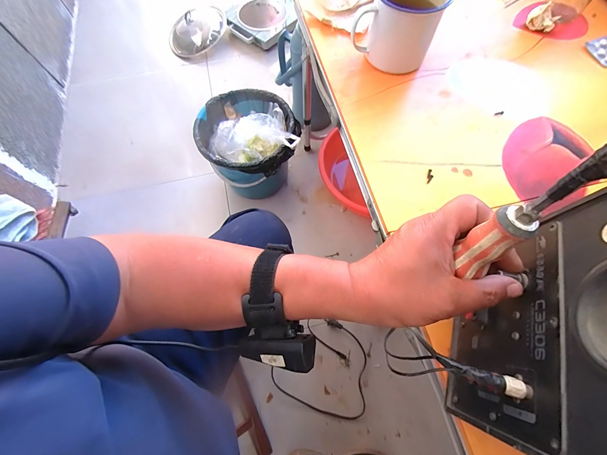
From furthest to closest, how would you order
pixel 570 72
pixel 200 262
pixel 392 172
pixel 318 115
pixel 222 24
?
1. pixel 222 24
2. pixel 318 115
3. pixel 570 72
4. pixel 392 172
5. pixel 200 262

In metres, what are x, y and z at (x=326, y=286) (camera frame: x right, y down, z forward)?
(0.019, 0.049, 0.226)

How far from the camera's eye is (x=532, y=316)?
20.2 cm

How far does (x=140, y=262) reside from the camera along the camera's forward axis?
237 mm

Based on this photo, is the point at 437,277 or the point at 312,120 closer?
the point at 437,277

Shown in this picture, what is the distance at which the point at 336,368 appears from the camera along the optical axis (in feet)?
2.502

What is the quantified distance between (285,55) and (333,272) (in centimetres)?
85.3

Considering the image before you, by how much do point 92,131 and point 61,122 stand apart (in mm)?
115

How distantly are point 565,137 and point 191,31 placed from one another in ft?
4.458

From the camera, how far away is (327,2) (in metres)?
0.479

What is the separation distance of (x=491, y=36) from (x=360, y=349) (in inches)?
29.88

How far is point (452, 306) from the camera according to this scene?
0.652 ft

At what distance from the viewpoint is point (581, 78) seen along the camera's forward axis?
1.442 feet

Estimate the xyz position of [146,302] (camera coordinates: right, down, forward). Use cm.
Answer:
(-13.3, 6.3, 23.4)

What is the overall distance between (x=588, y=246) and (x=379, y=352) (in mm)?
688

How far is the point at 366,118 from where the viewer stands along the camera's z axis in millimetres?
414

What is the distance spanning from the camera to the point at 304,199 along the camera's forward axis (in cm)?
98.3

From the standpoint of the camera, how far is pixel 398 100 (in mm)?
426

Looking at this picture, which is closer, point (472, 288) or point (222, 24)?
point (472, 288)

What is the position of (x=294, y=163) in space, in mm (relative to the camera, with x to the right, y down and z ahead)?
(-34, -233, 1012)

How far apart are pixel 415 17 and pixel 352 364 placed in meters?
0.773

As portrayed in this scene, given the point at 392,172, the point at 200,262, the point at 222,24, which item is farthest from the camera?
the point at 222,24

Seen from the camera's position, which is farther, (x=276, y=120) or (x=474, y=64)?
(x=276, y=120)
